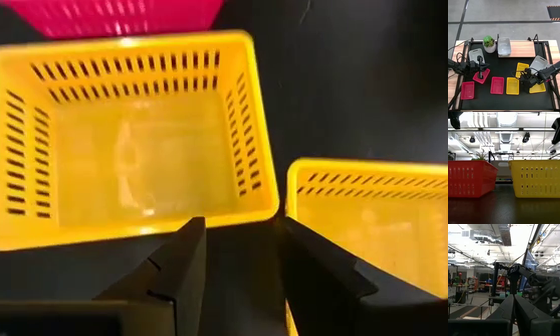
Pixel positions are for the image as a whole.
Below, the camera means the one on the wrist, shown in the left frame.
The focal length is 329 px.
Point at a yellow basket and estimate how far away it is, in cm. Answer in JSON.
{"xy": [125, 136], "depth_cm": 23.6}
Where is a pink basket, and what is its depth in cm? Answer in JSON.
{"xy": [108, 15], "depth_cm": 22.0}
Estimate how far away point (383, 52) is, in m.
0.265
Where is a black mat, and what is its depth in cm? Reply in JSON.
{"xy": [371, 82], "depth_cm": 25.9}
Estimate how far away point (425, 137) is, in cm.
25.3
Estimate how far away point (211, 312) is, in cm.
21.6
